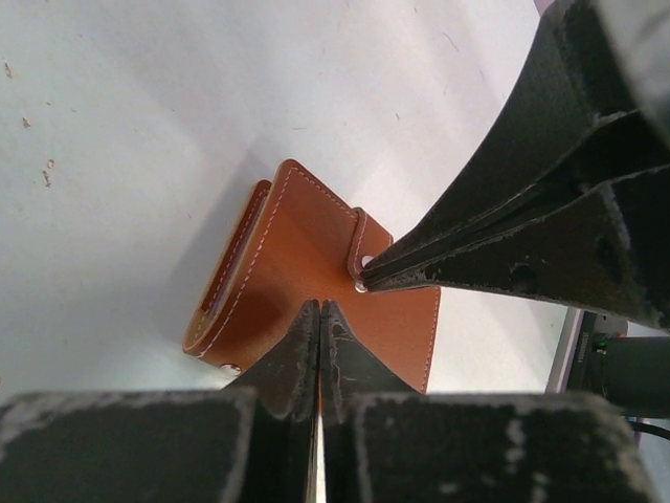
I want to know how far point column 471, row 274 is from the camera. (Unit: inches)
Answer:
Around 4.8 inches.
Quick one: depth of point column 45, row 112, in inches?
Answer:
Looks like 5.1 inches.
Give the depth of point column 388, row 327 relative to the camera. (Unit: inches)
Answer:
Its depth is about 7.4 inches.
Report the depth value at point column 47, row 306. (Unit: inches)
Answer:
It's 4.8 inches away.
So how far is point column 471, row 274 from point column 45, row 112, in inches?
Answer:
~5.1 inches
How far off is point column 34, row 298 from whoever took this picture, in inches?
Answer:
Around 4.7 inches.
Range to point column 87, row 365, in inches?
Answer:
Point column 87, row 365 sits about 5.0 inches away.
